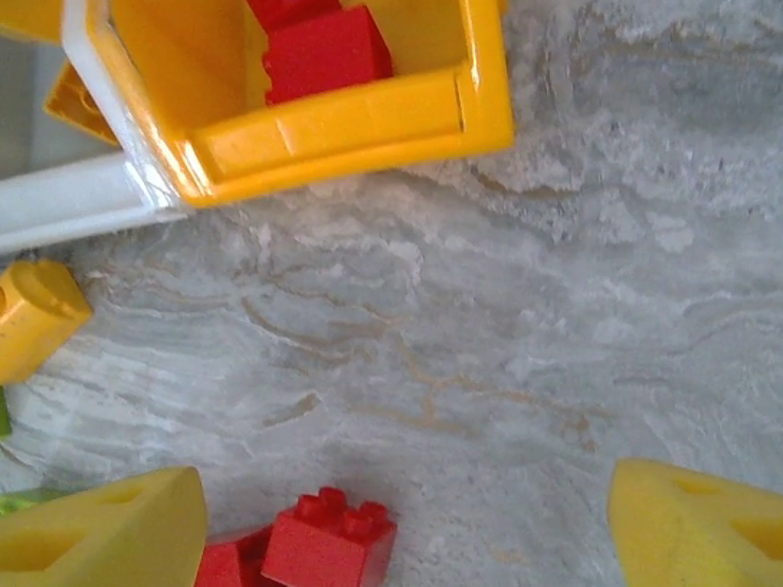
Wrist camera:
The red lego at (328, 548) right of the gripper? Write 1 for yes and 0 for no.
0
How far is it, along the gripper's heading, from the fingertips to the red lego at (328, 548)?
1.9 inches
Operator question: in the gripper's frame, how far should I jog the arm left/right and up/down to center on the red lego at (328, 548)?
left: 0.9 inches / down: 2.9 inches
